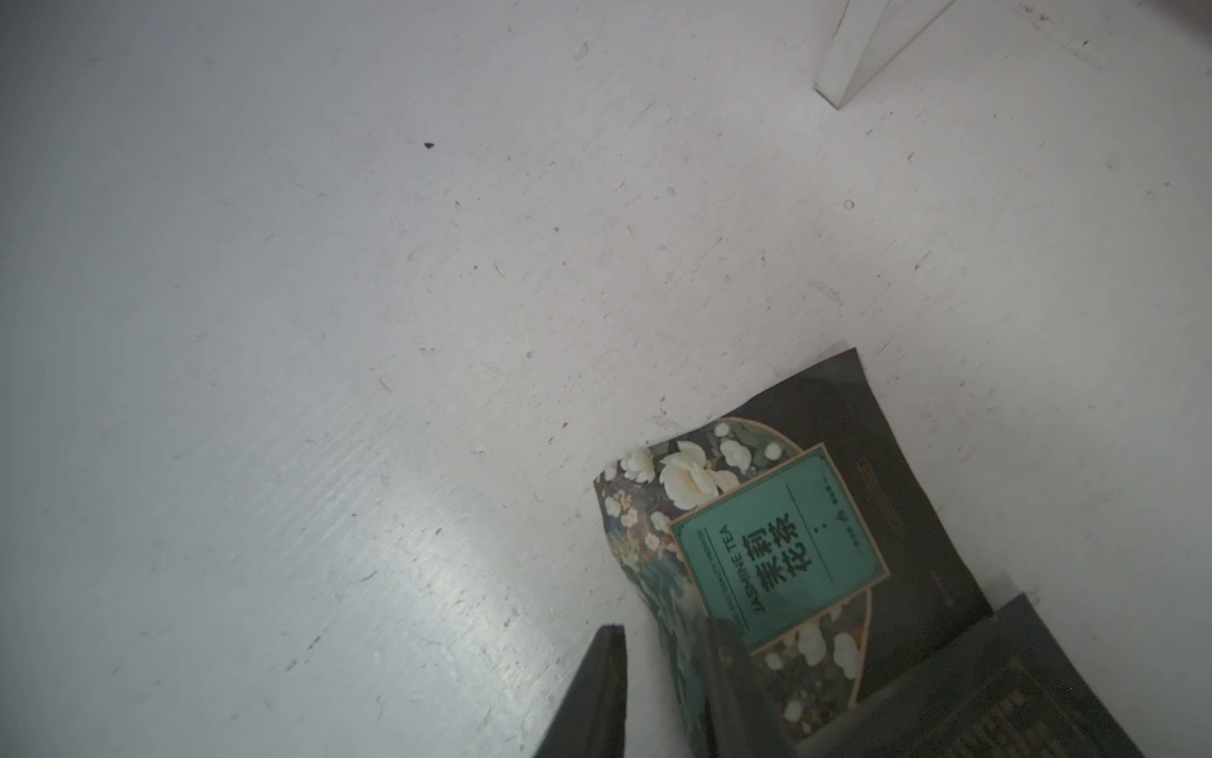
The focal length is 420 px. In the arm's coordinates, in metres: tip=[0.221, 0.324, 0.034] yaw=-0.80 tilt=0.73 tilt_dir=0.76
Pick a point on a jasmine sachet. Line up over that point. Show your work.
Jasmine sachet: at (781, 544)
Going straight down, the gripper lands at: (638, 617)
Gap right in the image ≈ 0.039 m
Gap up in the image ≈ 0.018 m
Image right, in the arm's axes = (cos(yaw), sin(yaw)) = (cos(-0.80), sin(-0.80)) = (0.697, -0.717)
Image up, in the arm's axes = (-sin(yaw), cos(yaw)) = (0.717, 0.697)
Move = gap right × image right + gap up × image up = 0.039 × (0.697, -0.717) + 0.018 × (0.717, 0.697) = (0.040, -0.015) m
Goal = tip + move = (0.221, 0.324) + (0.040, -0.015) = (0.261, 0.309) m
Length of the move = √(0.040² + (-0.015)²) = 0.043 m
Lined up before the move (within 0.02 m)? 0.043 ≥ 0.02, so no
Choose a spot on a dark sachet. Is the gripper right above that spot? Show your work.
Dark sachet: at (997, 695)
Going straight down, the gripper lands at: (638, 617)
Gap right in the image ≈ 0.093 m
Gap up in the image ≈ -0.016 m
Image right, in the arm's axes = (cos(yaw), sin(yaw)) = (cos(-0.80), sin(-0.80)) = (0.697, -0.717)
Image up, in the arm's axes = (-sin(yaw), cos(yaw)) = (0.717, 0.697)
Move = gap right × image right + gap up × image up = 0.093 × (0.697, -0.717) + (-0.016) × (0.717, 0.697) = (0.053, -0.078) m
Goal = tip + move = (0.221, 0.324) + (0.053, -0.078) = (0.274, 0.246) m
Length of the move = √(0.053² + (-0.078)²) = 0.094 m
Lined up (within 0.02 m)? 0.094 ≥ 0.02, so no
